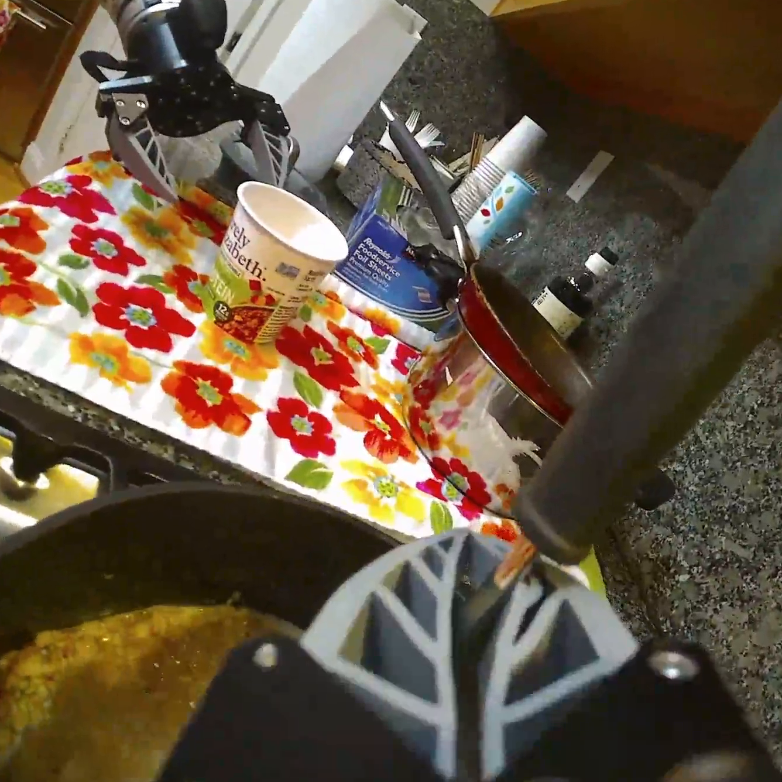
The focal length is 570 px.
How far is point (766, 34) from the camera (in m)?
0.464
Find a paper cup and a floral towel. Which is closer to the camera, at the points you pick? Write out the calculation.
Paper cup: at (281, 246), depth ≈ 37.9 cm
Floral towel: at (79, 283), depth ≈ 34.2 cm
Compare the depths: 34.2 < 37.9
Closer to the camera: floral towel
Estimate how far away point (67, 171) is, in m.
0.436
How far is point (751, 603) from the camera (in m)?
0.454
